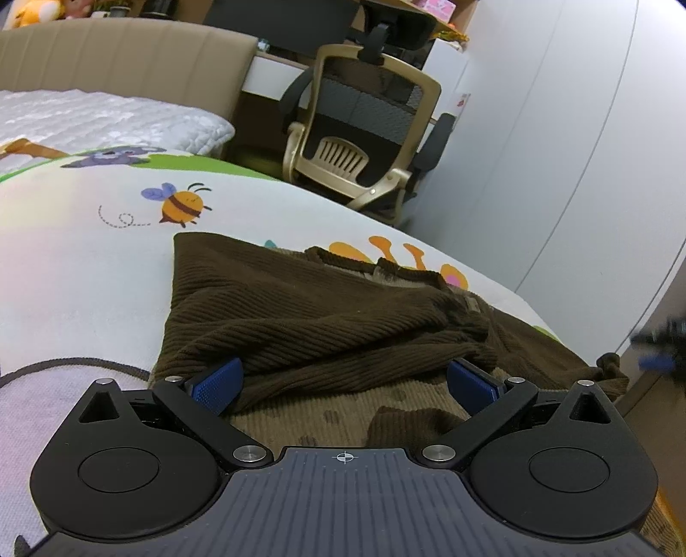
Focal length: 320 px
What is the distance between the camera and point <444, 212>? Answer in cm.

125.5cm

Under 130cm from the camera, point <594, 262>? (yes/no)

Yes

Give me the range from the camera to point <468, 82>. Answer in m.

1.184m

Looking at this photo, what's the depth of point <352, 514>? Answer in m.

0.044m

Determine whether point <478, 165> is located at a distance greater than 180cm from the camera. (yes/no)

No

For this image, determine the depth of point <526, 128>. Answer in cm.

87.2cm

